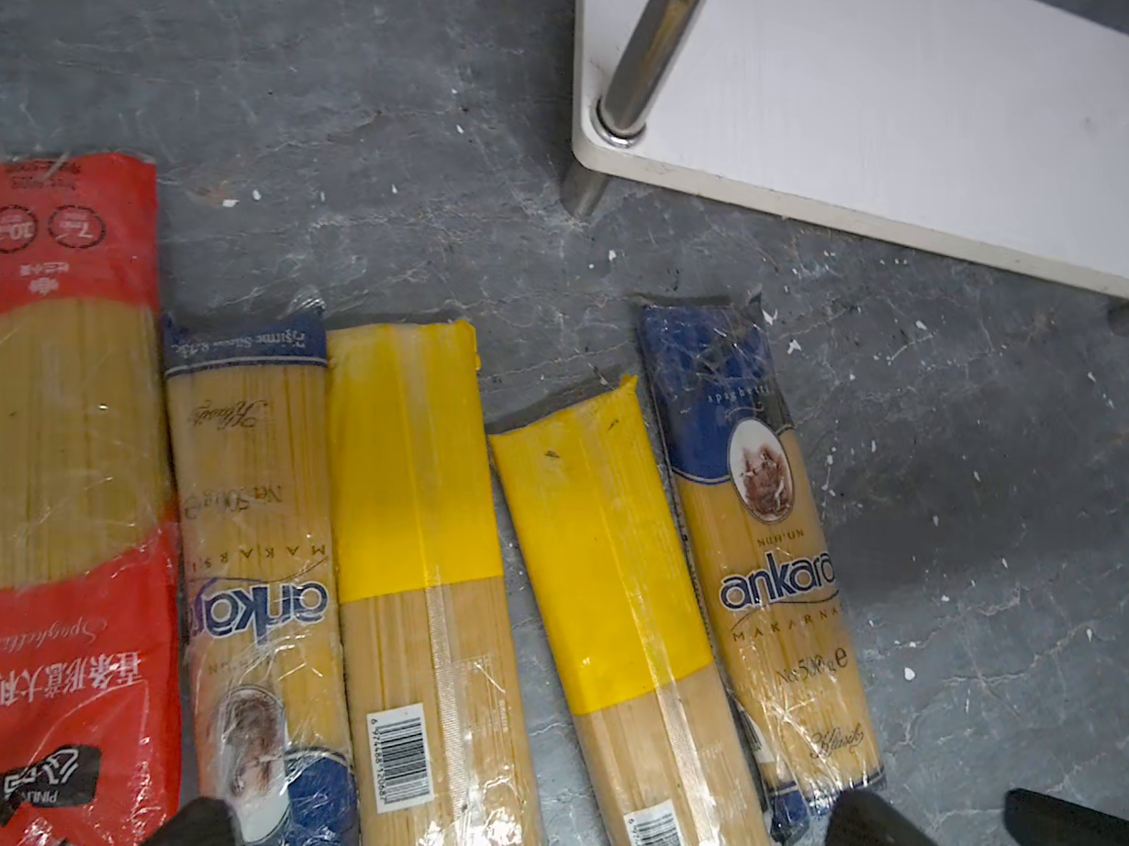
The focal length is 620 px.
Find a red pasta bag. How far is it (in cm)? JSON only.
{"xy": [66, 533], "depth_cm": 24.7}
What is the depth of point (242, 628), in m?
0.257
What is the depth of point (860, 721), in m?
0.327
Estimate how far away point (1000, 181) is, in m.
0.391
